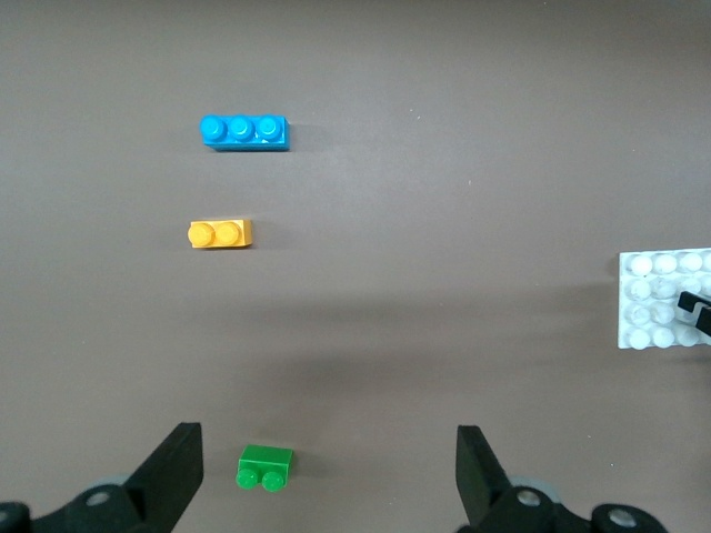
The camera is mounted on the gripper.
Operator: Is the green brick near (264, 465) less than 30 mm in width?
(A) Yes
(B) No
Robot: (B) No
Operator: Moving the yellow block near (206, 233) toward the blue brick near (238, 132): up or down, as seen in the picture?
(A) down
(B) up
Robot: (B) up
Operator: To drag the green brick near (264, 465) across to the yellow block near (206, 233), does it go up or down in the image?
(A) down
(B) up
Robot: (B) up
